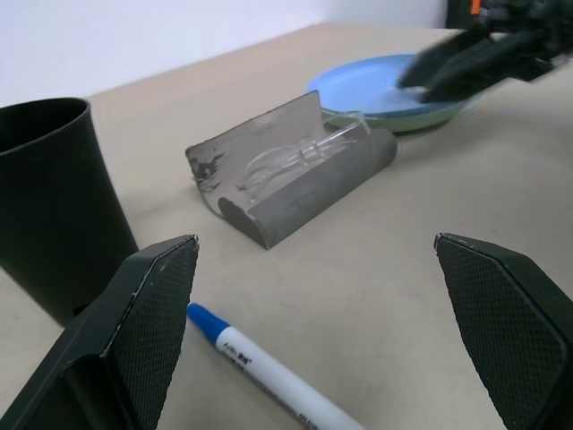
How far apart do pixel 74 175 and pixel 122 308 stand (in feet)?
0.412

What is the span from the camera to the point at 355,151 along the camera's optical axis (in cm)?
29.4

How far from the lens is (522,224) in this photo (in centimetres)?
22.8

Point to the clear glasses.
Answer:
(305,152)

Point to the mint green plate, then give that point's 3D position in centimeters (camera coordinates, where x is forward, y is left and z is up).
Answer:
[433, 110], at (33.7, -14.1, 9.9)

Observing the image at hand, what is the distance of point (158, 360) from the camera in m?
0.072

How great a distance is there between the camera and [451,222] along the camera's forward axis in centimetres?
23.9

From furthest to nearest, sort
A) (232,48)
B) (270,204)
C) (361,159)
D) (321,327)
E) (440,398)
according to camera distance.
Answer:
(232,48)
(361,159)
(270,204)
(321,327)
(440,398)

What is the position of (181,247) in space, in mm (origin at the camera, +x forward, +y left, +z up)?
(91, 27, -9)

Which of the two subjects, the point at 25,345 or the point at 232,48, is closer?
the point at 25,345

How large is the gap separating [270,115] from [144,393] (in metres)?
0.281

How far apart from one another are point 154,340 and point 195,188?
0.262 m

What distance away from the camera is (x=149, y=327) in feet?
0.228

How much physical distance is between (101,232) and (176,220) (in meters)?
0.101

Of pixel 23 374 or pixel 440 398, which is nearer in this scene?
pixel 440 398

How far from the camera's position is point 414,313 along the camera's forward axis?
7.33 inches

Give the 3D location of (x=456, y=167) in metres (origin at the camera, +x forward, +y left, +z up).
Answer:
(0.292, -0.140, 0.039)

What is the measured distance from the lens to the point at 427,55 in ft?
0.902

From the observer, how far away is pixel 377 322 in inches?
7.27
